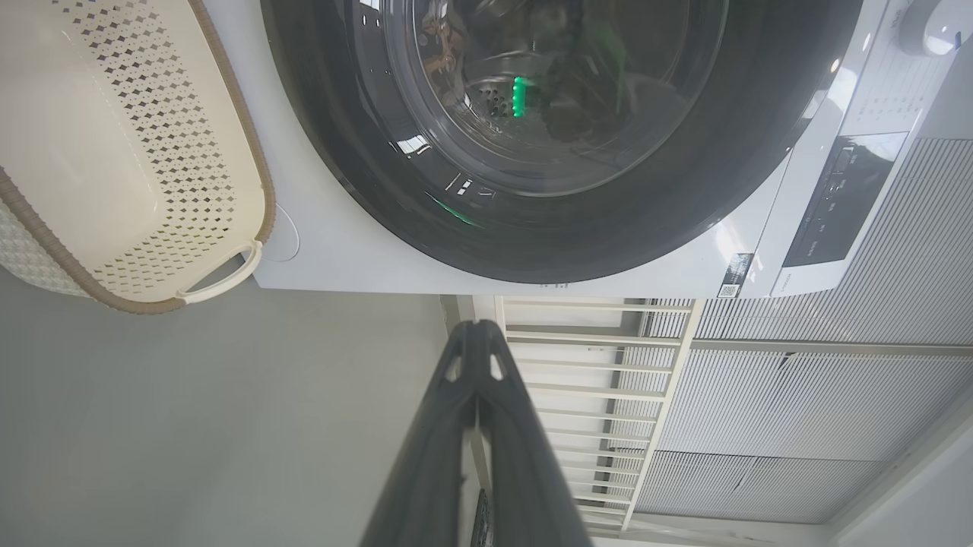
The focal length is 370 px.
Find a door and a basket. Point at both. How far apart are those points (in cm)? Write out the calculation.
Door: pixel (608, 243), depth: about 37.7 cm
Basket: pixel (191, 153), depth: about 39.7 cm
Gap in the image plane: about 45.9 cm
Depth gap = 39.7 - 37.7 = 2.0 cm
Total distance = sqrt(gap in the image plane^2 + depth gap^2) = sqrt(45.9^2 + 2.0^2) = 45.9 cm
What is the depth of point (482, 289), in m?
0.479
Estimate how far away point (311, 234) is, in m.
0.468
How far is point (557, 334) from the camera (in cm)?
163.9
